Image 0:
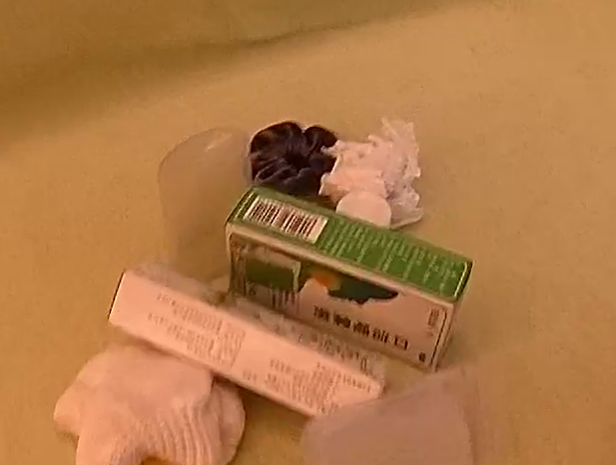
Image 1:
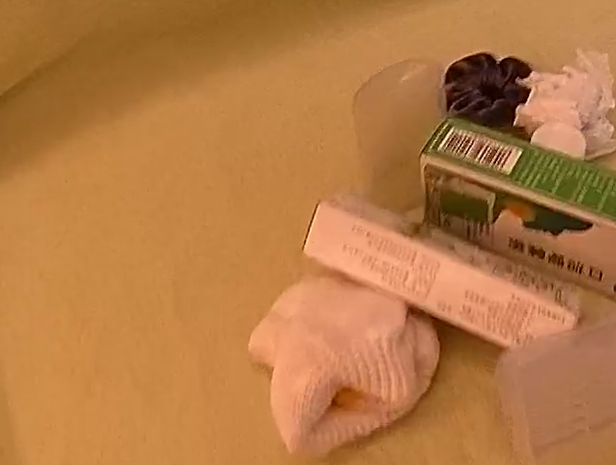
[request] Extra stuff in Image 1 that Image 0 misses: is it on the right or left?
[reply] left
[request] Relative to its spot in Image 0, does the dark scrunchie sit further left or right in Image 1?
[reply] right
